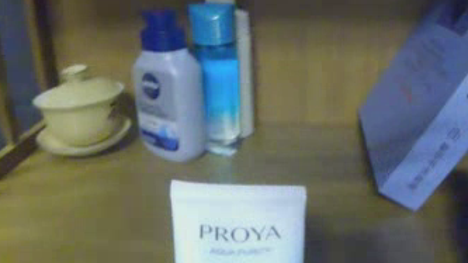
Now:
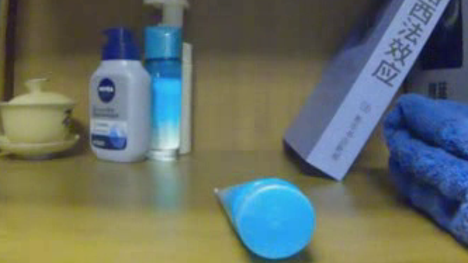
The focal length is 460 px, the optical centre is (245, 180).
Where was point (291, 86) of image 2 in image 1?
[368, 54]
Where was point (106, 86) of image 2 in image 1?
[149, 82]
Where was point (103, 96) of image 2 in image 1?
[148, 92]
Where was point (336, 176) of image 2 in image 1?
[411, 207]
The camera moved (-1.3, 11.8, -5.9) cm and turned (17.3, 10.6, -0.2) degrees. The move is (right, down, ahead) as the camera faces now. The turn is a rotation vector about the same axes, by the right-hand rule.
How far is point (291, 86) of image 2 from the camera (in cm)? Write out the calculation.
Same point in image 1: (368, 54)
Lens distortion: too large to triangulate
Estimated depth ~ 50.9 cm
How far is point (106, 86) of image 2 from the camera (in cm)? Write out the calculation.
Same point in image 1: (149, 82)
Lens distortion: too large to triangulate
Estimated depth ~ 40.5 cm
